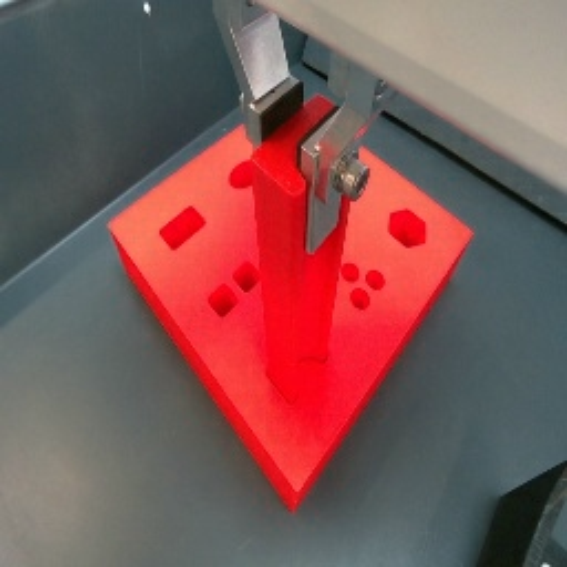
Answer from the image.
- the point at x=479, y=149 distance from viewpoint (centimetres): 40.2
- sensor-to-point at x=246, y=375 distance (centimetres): 23.4
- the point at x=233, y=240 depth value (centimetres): 28.9
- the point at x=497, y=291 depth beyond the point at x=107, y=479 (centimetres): 8.4
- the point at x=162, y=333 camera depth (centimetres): 30.4
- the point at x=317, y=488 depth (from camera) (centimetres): 24.9
